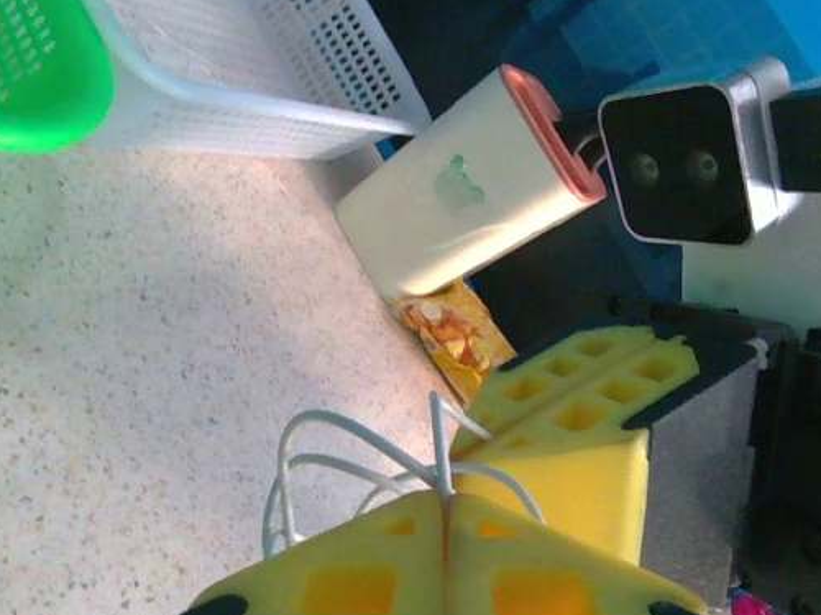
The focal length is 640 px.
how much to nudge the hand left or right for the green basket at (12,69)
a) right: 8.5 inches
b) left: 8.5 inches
b
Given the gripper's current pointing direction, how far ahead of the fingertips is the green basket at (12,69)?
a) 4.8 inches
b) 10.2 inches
b
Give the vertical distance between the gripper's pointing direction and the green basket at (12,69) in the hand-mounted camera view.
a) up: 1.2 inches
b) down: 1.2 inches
a
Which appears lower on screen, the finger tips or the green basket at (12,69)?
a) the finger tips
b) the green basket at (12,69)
a
